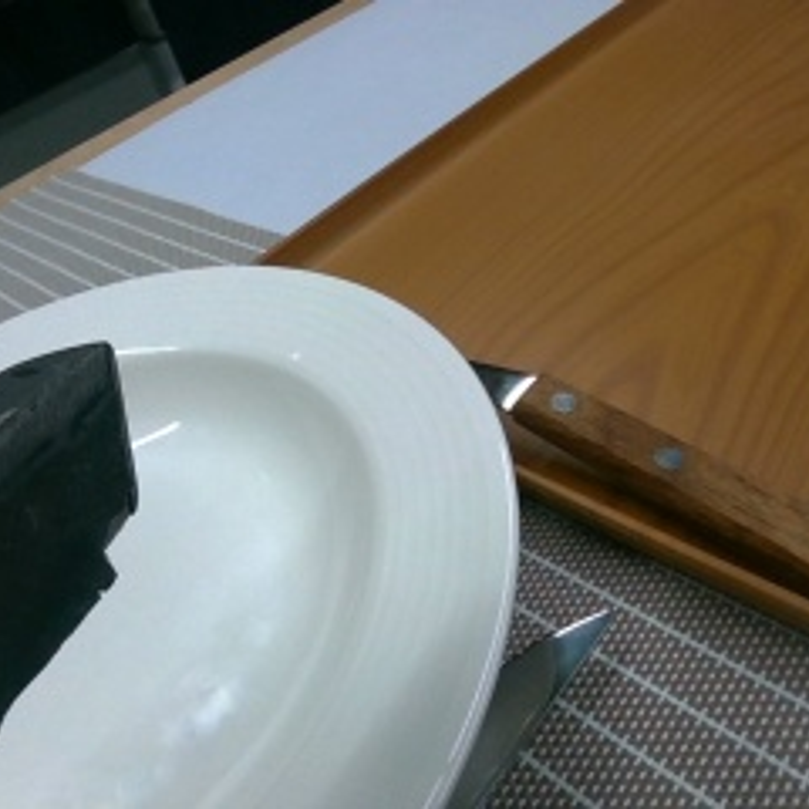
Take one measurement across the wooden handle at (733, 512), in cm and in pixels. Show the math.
True size ~ 1.4 cm
Endpoints: (716, 541), (751, 483)
Size in pixels = sqrt((751 - 716)**2 + (541 - 483)**2) = 68 px
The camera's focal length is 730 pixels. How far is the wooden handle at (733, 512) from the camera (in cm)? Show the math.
Distance = focal length * true size / size in pixels = 730 * 1.4 / 68 = 15.0 cm
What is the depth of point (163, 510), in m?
0.192
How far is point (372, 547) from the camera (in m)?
0.147
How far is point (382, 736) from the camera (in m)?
0.116
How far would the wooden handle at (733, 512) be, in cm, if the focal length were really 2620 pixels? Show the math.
Distance = focal length * true size / size in pixels = 2620 * 1.4 / 68 = 53.9 cm
